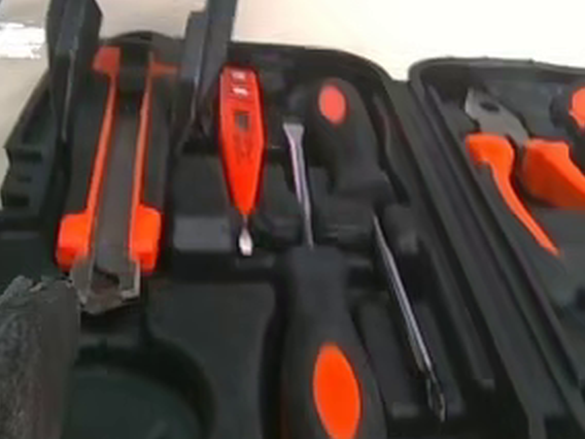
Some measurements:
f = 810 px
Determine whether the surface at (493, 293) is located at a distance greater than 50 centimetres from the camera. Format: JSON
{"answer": false}
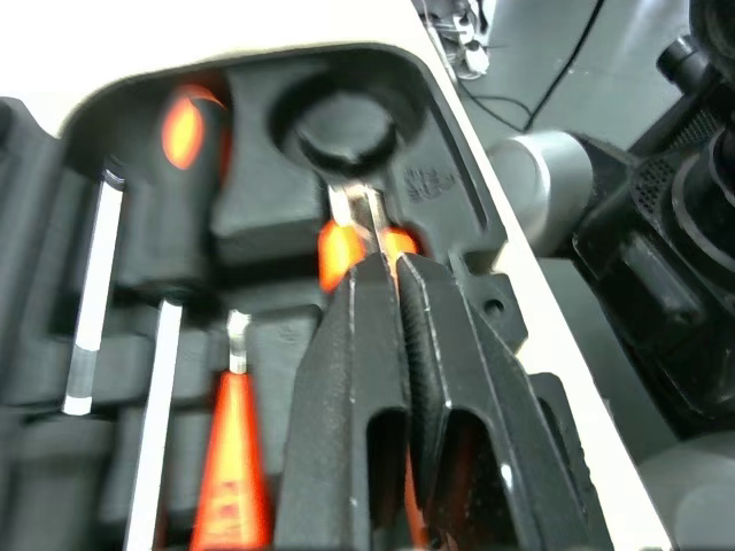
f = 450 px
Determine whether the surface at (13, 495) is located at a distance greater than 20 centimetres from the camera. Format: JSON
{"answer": false}
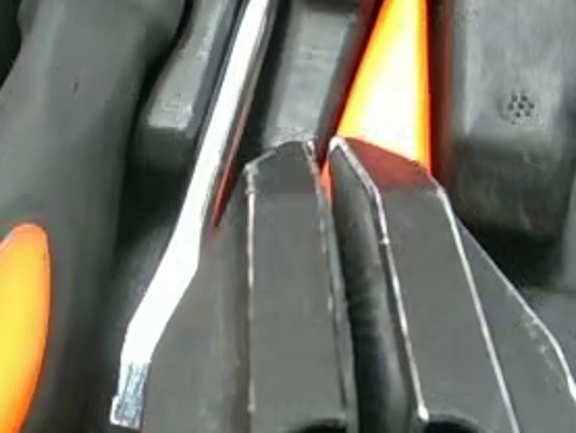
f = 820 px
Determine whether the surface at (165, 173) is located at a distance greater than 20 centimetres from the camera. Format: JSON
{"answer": false}
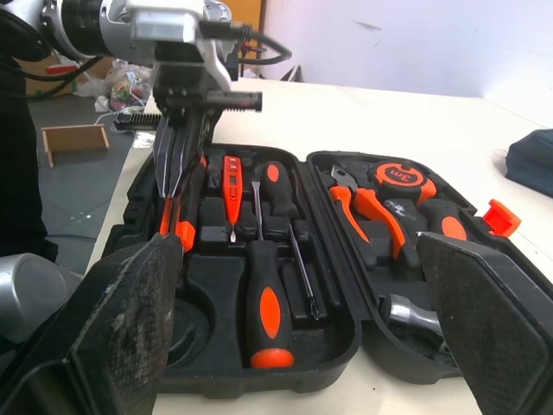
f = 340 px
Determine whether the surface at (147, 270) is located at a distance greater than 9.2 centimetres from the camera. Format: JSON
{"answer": false}
